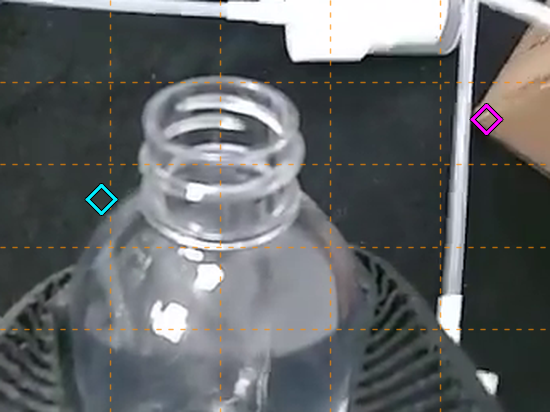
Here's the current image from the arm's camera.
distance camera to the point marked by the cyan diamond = 18.0 cm
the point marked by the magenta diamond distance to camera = 19.3 cm
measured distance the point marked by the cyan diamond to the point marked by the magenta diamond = 10.2 cm
